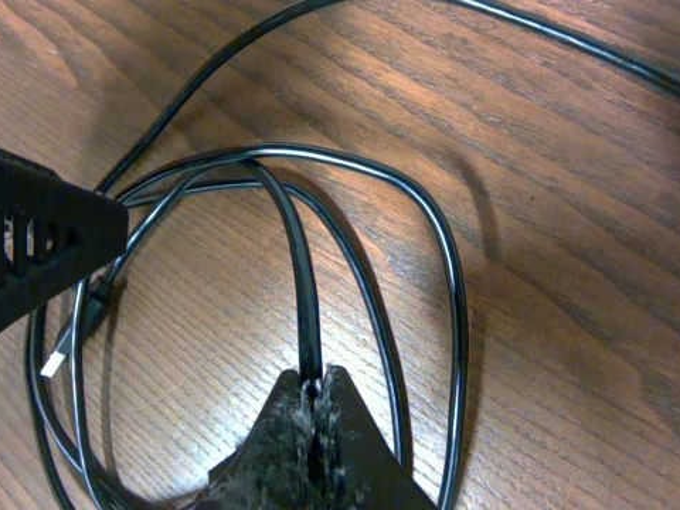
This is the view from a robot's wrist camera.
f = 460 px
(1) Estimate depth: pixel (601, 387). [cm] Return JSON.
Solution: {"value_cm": 13.8}
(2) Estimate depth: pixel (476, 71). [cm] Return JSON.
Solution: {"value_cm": 15.6}
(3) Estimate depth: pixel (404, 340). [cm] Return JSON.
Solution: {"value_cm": 15.3}
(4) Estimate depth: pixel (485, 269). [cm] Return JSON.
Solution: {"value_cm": 14.9}
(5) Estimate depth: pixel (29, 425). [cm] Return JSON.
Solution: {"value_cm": 18.7}
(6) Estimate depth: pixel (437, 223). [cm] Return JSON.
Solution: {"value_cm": 15.2}
